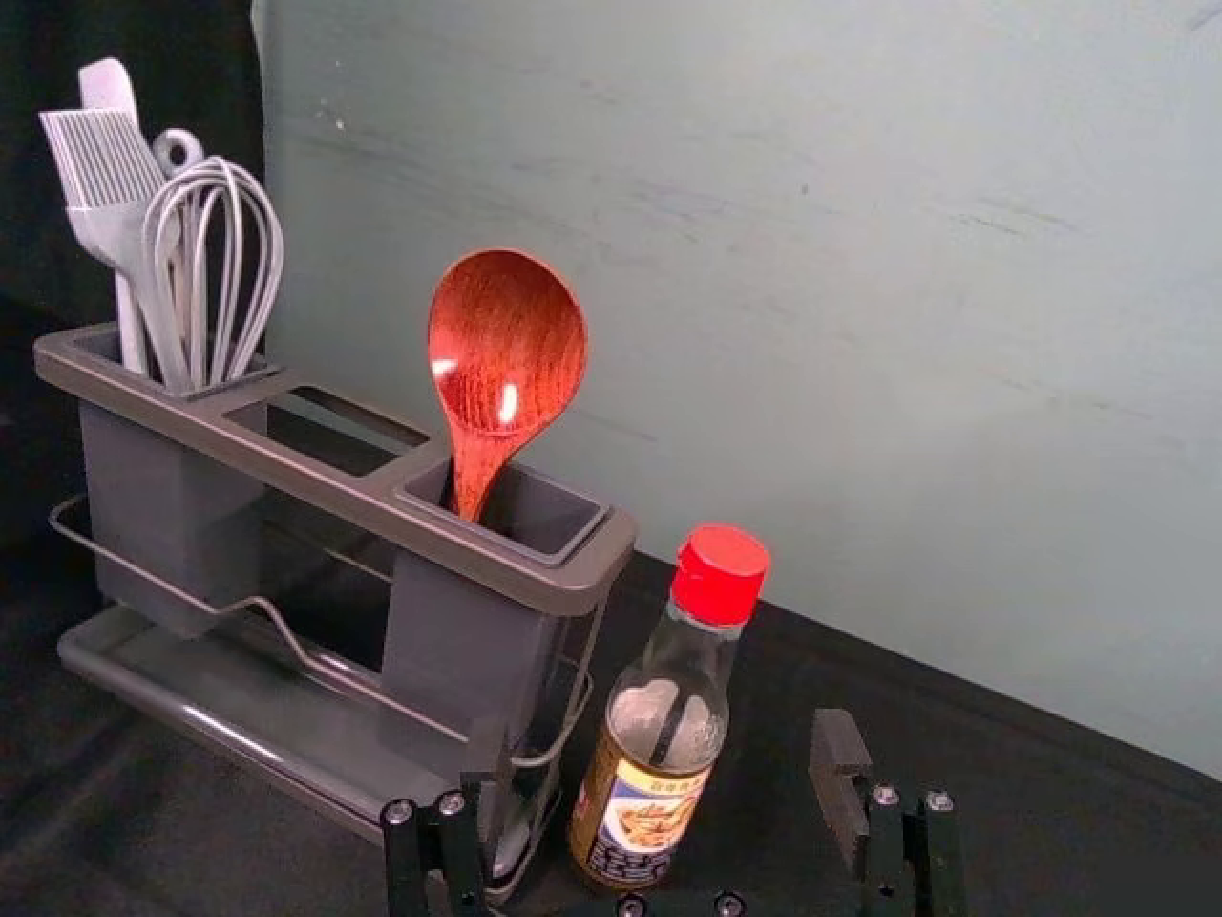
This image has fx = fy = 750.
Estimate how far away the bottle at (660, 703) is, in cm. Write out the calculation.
Real size ≈ 4.6 cm
Endpoints: (613, 685), (726, 728)
Apparent size = √((726 - 613)² + (728 - 685)²) = 121 px
Distance = focal length · real size / apparent size = 750 · 4.6 / 121 = 28.5 cm
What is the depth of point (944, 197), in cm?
68.4
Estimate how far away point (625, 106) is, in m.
0.741
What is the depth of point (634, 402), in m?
0.859
